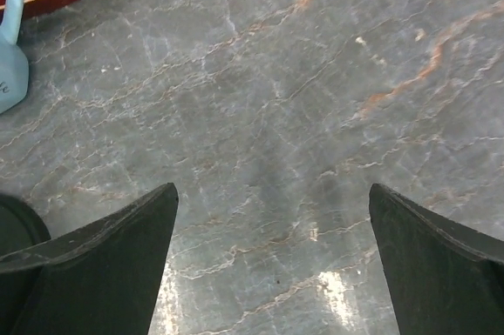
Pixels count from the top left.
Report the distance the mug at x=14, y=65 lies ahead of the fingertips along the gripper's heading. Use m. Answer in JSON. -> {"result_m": 0.117}
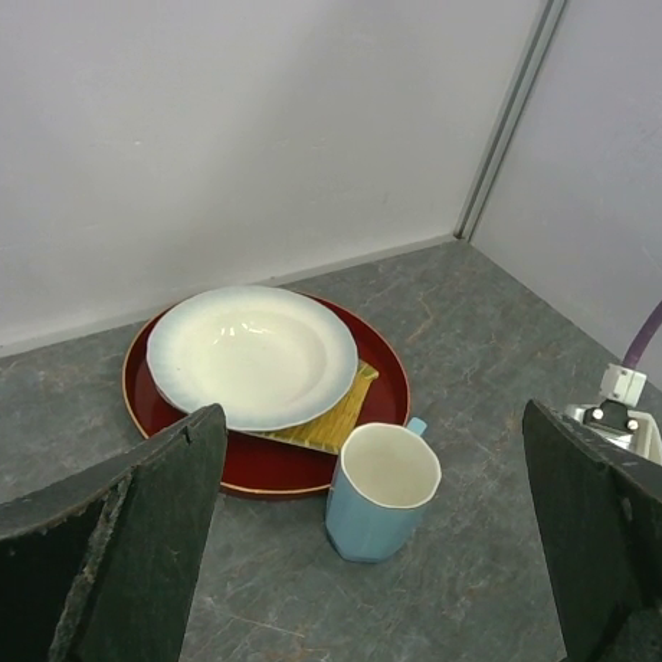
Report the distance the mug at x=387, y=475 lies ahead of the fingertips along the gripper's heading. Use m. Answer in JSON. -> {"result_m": 0.124}
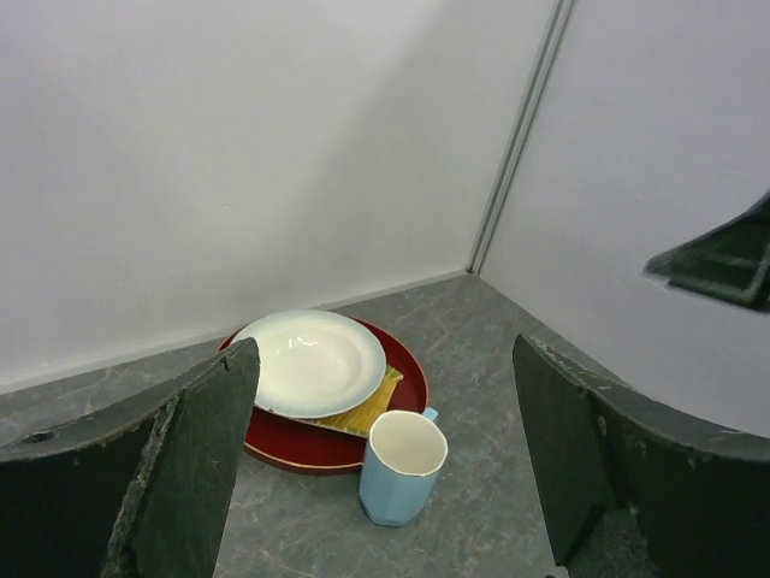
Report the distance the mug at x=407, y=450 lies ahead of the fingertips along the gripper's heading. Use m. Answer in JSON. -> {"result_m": 0.097}
